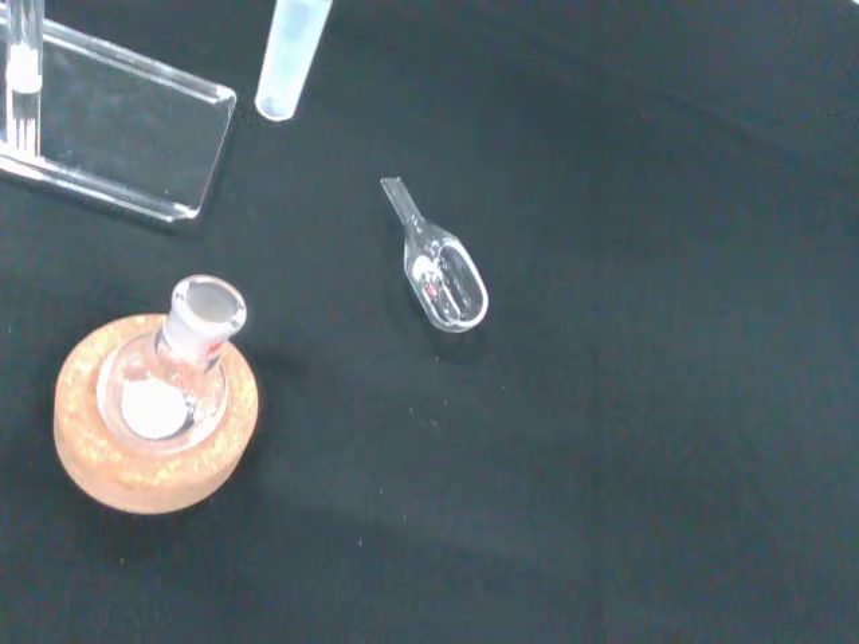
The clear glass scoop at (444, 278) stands 2.3cm high.
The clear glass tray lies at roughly 43.3cm from the camera.
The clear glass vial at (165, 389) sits 32.4cm from the camera.
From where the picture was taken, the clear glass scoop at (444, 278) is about 45.9cm away.
